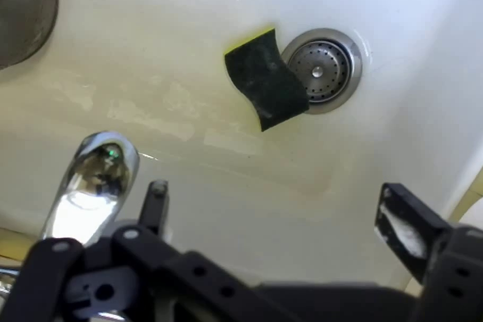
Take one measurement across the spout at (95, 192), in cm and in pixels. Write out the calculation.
Actual size ≈ 2.8 cm
Opposite edges: (63, 178), (123, 205)
Size in pixels = √((123 − 63)² + (205 − 178)²) = 66 px
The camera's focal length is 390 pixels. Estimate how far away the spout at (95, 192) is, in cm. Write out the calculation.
Depth = focal length × actual size / size in pixels = 390 × 2.8 / 66 = 16.5 cm
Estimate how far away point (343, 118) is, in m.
0.536
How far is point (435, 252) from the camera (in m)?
0.123
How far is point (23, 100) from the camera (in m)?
0.528
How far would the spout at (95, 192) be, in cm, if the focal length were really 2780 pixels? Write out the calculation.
Depth = focal length × actual size / size in pixels = 2780 × 2.8 / 66 = 117.9 cm
